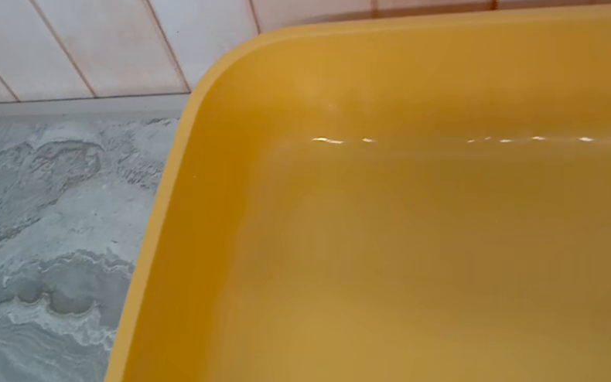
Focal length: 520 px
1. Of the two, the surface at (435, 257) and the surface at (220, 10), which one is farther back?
the surface at (220, 10)
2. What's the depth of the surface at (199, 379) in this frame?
239 millimetres
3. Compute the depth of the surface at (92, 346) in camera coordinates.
278 millimetres
